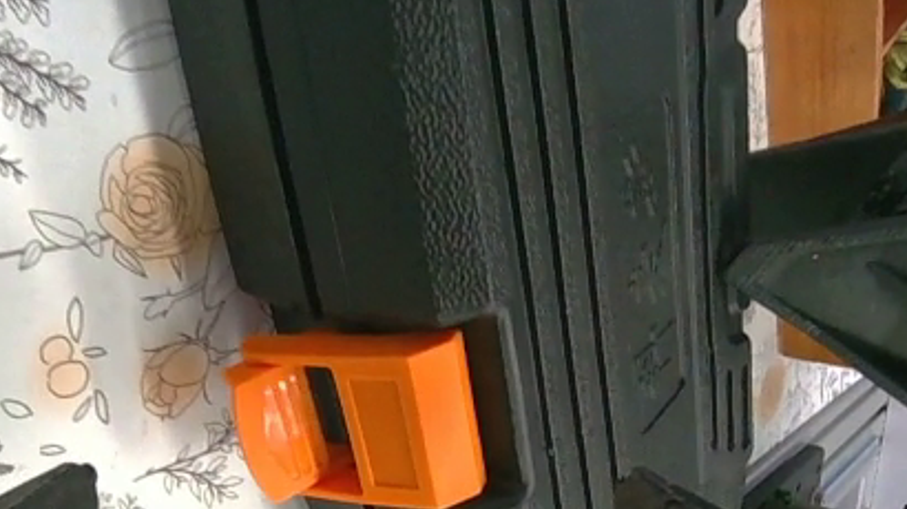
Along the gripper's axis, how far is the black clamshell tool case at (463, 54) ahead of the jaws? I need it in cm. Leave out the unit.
4.8

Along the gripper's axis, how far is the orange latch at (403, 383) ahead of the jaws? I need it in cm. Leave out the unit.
2.4

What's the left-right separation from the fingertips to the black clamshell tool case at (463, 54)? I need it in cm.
right by 1.9

